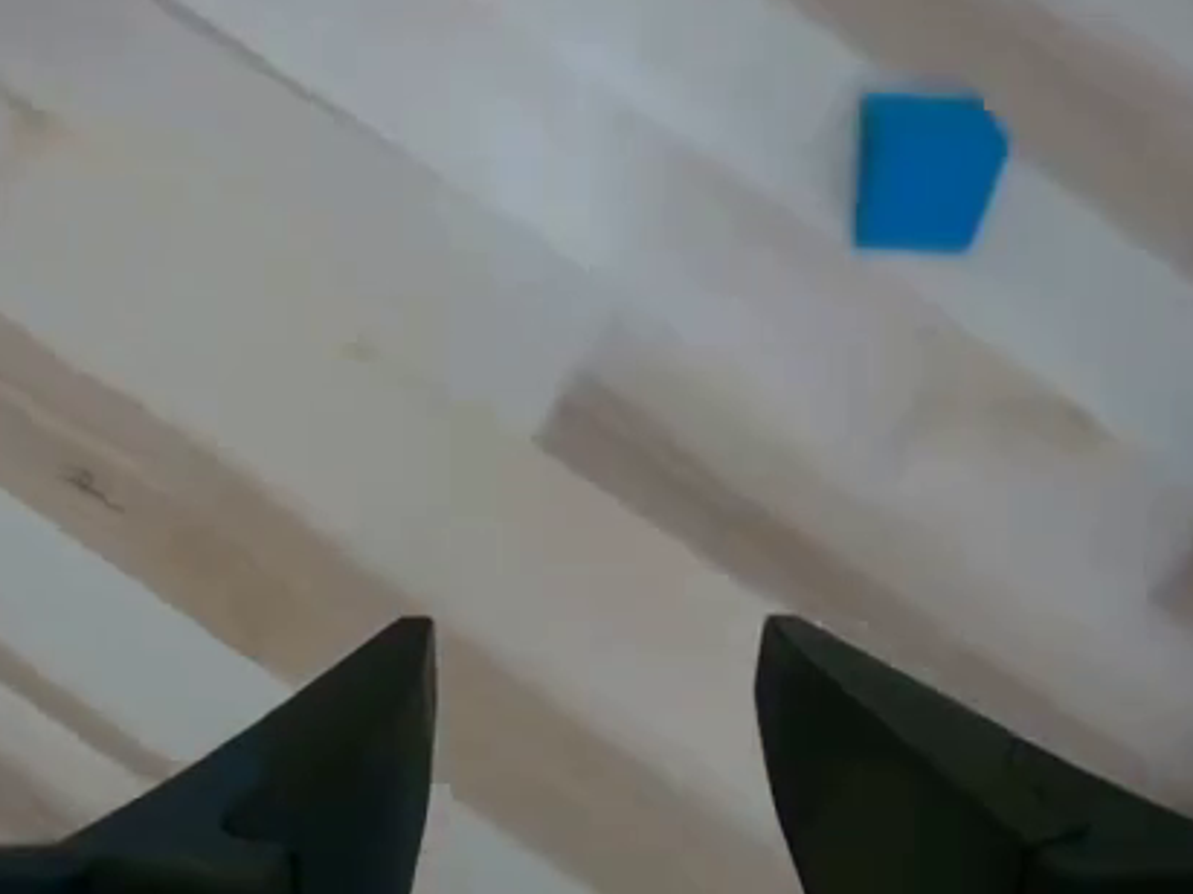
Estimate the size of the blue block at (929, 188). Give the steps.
Physical size ~ 3.9 cm
Opposite edges: (927, 251), (934, 97)
Size in pixels = sqrt((934 - 927)**2 + (251 - 97)**2) = 154 px
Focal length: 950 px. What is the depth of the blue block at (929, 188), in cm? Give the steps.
Depth = focal length * physical size / size in pixels = 950 * 3.9 / 154 = 24.1 cm
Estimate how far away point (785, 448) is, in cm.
25.0
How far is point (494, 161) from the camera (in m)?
0.25
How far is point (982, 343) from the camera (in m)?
0.25
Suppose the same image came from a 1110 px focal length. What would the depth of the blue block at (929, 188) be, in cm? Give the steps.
Depth = focal length * physical size / size in pixels = 1110 * 3.9 / 154 = 28.1 cm
